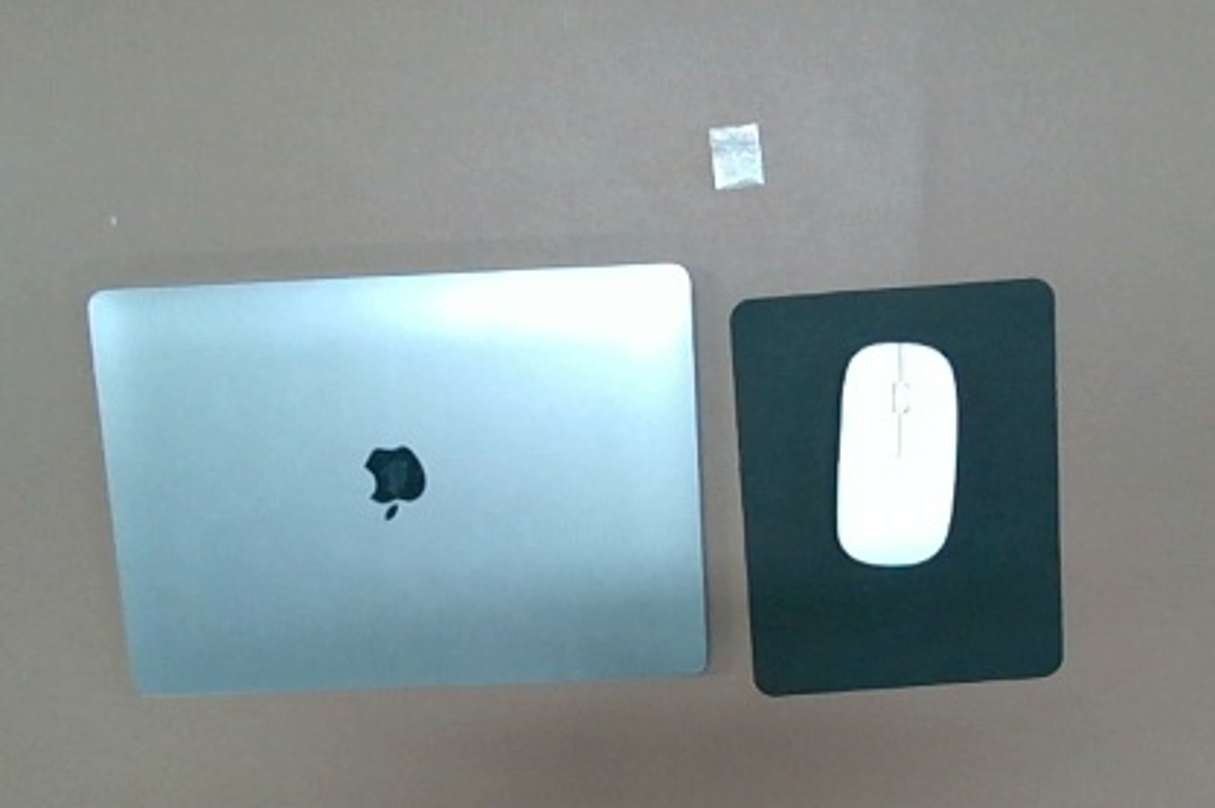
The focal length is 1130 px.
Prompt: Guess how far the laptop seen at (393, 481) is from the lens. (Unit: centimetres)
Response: 57.3 centimetres.

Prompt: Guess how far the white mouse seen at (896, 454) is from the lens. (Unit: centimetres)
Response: 57.6 centimetres.

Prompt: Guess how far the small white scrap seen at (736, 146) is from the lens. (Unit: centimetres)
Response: 55.5 centimetres.

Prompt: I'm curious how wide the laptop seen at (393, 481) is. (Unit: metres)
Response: 0.210 metres.

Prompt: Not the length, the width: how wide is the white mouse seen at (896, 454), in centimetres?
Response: 5.9 centimetres.

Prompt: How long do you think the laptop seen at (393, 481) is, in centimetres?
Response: 30.1 centimetres.

